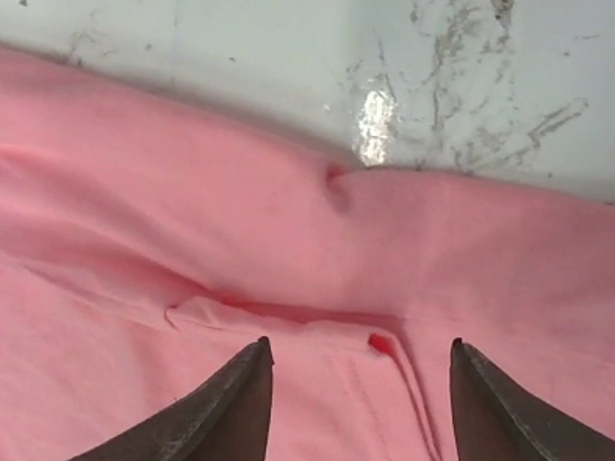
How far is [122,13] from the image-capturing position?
23.5 centimetres

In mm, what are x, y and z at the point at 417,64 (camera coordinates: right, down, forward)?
(34, -51, 191)

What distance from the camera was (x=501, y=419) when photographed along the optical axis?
0.303ft

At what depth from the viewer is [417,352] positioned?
0.208m

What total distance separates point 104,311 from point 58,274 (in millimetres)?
28

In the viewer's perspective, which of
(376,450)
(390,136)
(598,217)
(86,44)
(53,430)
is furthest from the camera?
(53,430)

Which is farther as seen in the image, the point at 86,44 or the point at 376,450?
the point at 86,44

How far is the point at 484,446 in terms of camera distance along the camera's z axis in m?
0.103

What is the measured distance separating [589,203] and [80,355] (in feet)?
0.746

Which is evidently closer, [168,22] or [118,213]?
[168,22]

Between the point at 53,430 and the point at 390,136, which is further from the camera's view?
the point at 53,430

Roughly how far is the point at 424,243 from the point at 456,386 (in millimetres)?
67

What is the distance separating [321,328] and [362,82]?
0.084 meters

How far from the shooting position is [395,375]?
0.212 metres

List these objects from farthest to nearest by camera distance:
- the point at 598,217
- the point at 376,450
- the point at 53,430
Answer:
the point at 53,430 → the point at 376,450 → the point at 598,217

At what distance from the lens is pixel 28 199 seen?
0.275 m

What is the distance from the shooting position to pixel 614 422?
182 mm

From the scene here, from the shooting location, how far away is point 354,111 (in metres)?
0.204

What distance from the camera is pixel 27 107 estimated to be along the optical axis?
0.856ft

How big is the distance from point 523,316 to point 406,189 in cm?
5.5

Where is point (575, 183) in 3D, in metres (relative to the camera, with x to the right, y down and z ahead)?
(0.080, -0.014, 0.177)

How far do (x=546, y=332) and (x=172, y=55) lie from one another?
0.530 feet

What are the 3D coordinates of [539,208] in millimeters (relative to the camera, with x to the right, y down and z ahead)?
(70, -7, 179)
